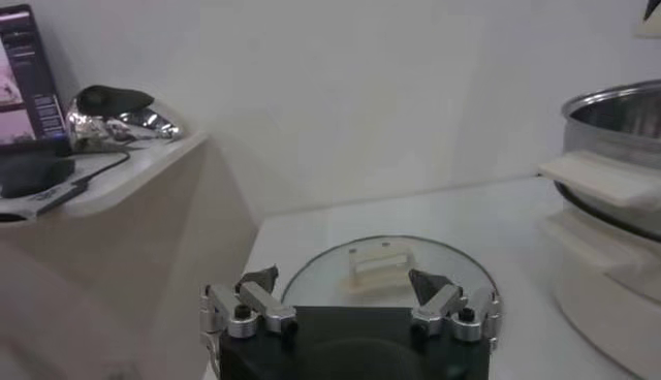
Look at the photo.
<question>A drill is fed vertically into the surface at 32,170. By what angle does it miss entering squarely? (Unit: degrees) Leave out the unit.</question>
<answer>22</answer>
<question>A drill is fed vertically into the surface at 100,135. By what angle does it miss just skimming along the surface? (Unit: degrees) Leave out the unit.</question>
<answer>13</answer>
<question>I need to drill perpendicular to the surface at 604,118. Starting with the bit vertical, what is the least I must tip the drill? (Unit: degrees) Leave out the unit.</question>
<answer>78</answer>
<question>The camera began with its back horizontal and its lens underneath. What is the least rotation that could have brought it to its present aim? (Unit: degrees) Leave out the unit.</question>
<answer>66</answer>
